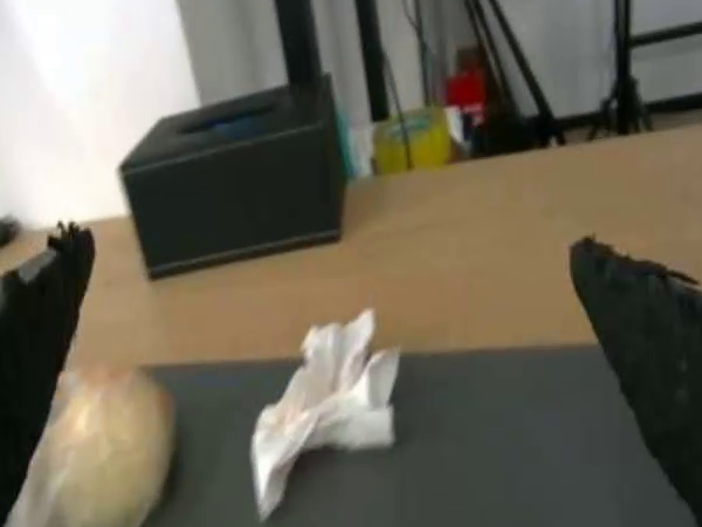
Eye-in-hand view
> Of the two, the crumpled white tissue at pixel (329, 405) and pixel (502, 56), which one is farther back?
pixel (502, 56)
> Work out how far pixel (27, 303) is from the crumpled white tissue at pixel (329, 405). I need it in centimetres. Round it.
26
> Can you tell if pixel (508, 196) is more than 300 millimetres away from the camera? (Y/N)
Y
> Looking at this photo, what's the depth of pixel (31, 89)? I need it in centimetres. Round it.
69
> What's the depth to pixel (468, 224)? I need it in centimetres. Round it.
51
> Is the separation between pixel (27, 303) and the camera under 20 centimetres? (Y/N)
Y
